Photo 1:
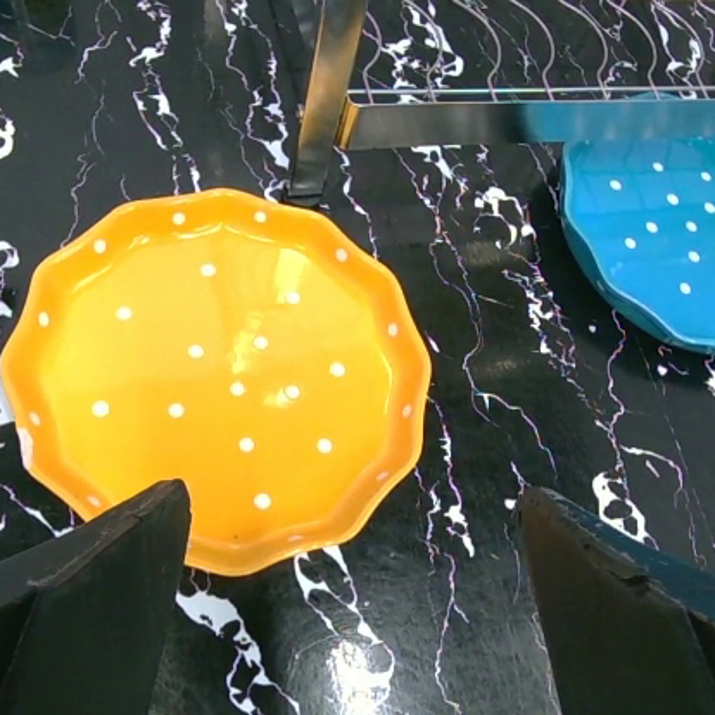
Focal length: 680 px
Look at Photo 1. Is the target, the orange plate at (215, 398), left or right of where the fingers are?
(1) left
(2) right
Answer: (1)
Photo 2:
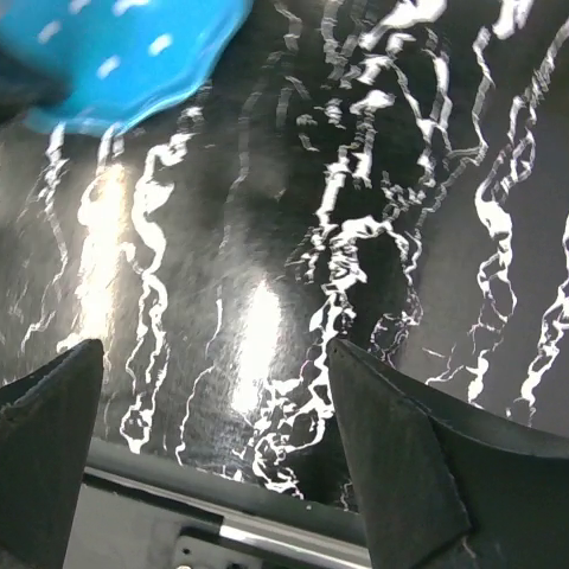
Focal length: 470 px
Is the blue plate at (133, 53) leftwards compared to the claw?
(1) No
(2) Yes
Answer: (2)
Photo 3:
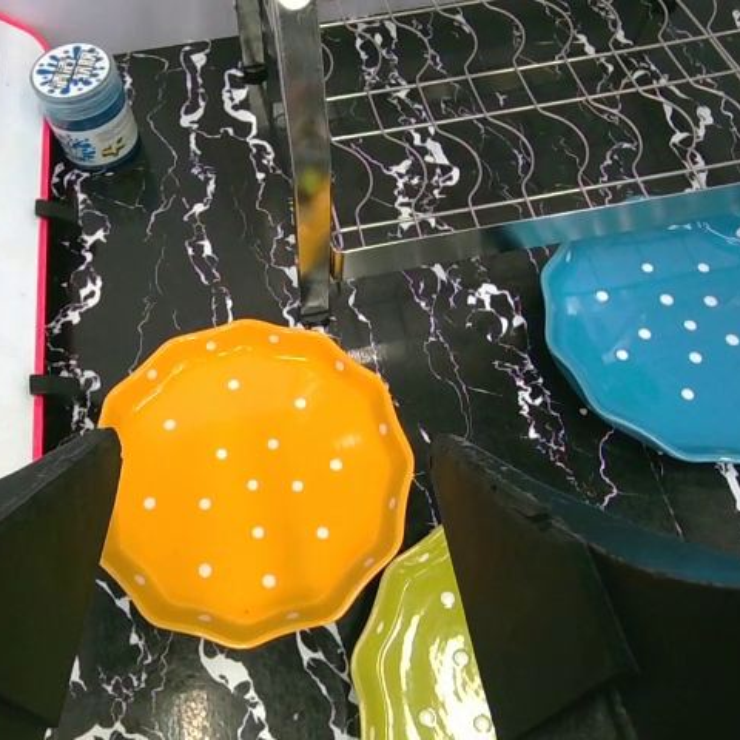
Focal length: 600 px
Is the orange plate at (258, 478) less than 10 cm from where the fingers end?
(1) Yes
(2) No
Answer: (2)
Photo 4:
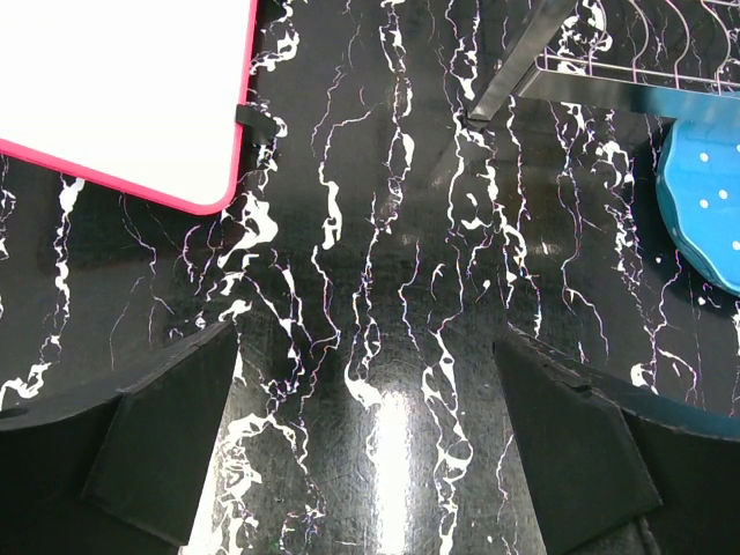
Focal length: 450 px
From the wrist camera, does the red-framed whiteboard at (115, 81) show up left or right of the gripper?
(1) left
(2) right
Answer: (1)
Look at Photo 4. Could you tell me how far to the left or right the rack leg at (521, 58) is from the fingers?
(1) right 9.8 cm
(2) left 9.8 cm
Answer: (1)
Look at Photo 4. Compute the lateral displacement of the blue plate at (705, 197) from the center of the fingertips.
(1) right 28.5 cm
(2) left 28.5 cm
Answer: (1)
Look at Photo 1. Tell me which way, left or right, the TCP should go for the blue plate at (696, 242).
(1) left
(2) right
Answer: (2)
